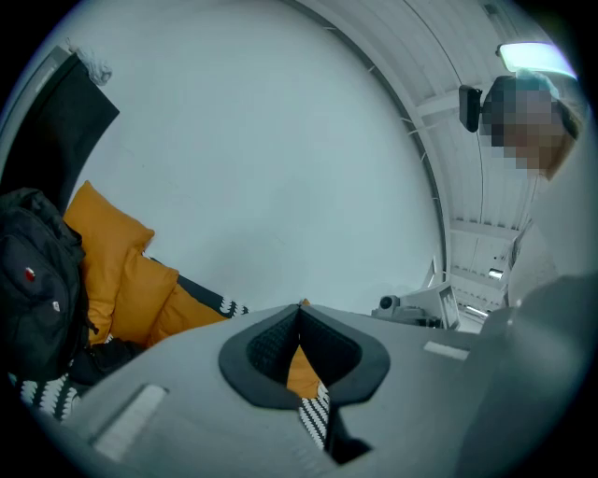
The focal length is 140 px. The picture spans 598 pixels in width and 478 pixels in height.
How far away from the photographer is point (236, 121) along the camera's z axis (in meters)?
0.531

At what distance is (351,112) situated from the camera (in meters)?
0.796

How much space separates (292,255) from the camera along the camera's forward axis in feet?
2.541

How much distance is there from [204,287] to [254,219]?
0.409 m

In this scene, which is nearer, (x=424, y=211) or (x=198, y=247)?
(x=198, y=247)

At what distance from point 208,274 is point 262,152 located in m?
0.639

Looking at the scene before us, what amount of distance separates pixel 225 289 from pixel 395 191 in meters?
1.518

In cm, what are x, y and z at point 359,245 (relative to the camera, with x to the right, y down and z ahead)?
(45.3, 6.1, 99.8)

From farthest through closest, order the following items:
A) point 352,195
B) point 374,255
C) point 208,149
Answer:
point 374,255 > point 352,195 > point 208,149

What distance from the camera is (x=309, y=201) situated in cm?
77.0

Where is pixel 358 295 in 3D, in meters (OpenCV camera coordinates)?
(0.514, 0.503, 1.102)

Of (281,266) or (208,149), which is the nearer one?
(208,149)

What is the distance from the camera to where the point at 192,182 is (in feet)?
1.659

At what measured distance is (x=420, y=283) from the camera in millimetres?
1876

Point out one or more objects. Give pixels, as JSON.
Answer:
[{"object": "backpack", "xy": [33, 279]}]

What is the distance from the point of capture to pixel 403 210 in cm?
122.4

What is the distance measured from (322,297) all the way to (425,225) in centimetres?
184.4

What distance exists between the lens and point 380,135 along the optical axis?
95.0 cm
